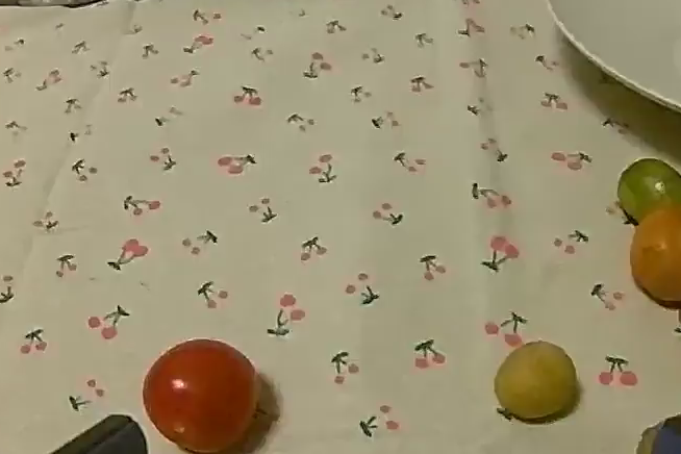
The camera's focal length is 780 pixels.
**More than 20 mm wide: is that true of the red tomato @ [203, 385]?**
Yes

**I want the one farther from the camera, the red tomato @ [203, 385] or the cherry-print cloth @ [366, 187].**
The cherry-print cloth

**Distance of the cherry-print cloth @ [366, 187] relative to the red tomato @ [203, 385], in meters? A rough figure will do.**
Approximately 0.13 m

